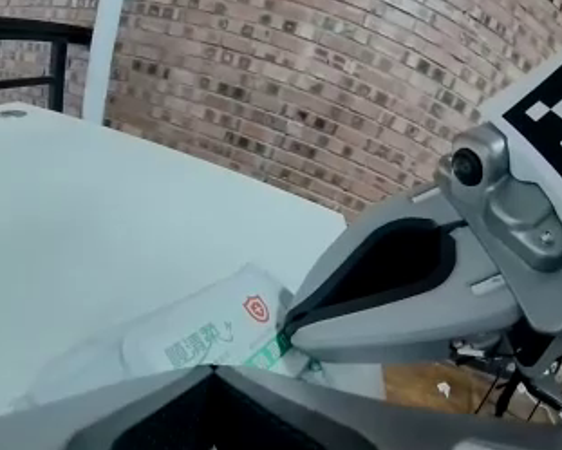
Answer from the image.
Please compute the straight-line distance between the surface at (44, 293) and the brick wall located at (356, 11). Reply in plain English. It's about 48.0 inches.
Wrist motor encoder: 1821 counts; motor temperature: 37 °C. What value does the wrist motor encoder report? 1821 counts.
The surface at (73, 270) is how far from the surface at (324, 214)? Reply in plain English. Best guess: 16.6 inches.
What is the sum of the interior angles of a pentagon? 540 degrees.
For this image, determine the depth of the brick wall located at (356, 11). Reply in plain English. Estimated at 35.1 inches.
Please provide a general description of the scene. A grey robotic gripper is positioned at a pale tabletop, with its jaws close to a white soft-looking package bearing green lettering and a red shield emblem. Behind the table is a surface with a brick pattern, and part of a black-and-white marker is visible at the right edge.
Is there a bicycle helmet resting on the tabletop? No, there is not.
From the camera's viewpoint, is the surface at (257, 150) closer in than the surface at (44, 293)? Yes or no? no
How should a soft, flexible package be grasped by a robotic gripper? It should be grasped gently but securely, so that the wrapping is neither torn nor crushed.
